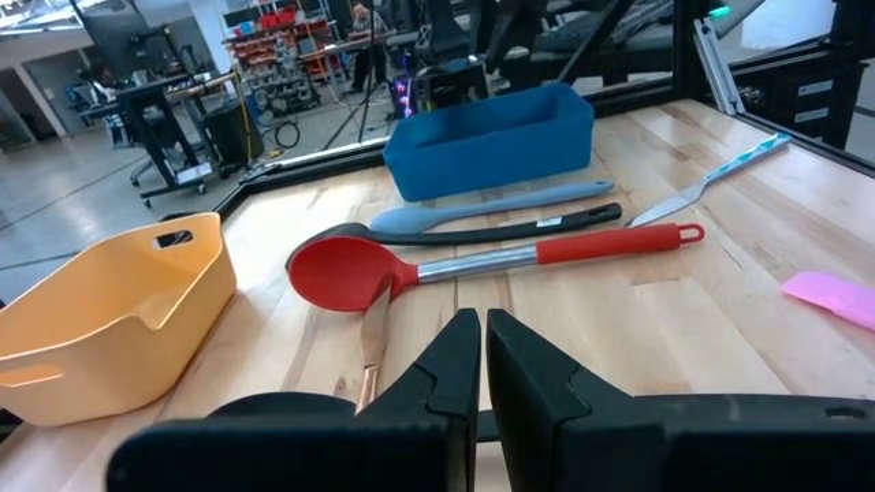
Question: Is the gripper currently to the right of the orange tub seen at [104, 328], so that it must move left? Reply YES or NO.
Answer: YES

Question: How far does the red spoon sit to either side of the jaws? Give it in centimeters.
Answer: left 10.0 cm

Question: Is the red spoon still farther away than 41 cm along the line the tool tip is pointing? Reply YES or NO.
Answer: NO

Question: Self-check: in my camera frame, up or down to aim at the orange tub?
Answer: down

